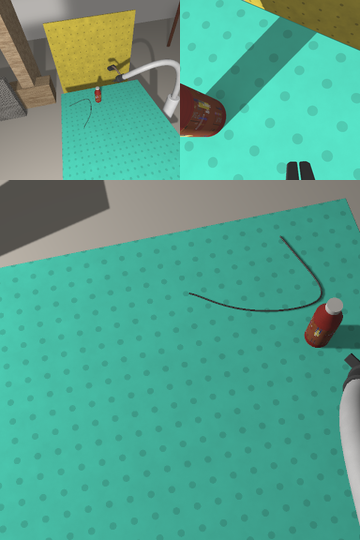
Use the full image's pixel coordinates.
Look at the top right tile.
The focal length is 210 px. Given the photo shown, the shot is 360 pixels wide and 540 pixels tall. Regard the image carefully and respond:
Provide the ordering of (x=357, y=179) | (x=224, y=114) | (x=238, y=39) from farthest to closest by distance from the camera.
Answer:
(x=238, y=39)
(x=224, y=114)
(x=357, y=179)

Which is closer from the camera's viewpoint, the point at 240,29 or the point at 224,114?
the point at 224,114

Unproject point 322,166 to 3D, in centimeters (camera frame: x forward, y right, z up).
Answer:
(25.0, 6.4, -9.3)

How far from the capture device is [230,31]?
0.312 meters

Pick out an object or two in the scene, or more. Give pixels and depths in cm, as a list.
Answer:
- bottle [183, 111]: 18.3 cm

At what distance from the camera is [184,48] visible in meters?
0.317

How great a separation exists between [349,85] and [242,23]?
0.179 meters

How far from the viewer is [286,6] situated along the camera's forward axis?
0.732 meters

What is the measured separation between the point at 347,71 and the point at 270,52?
0.109 m

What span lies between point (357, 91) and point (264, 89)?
121 millimetres

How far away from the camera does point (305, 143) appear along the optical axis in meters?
0.259

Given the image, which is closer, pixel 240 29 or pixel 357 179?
pixel 357 179

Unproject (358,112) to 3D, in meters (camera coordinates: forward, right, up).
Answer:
(0.258, 0.111, -0.028)

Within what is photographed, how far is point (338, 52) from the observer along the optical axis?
0.917 ft

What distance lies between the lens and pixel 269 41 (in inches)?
11.75

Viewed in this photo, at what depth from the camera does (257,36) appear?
303 mm

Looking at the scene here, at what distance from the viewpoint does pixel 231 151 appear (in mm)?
271
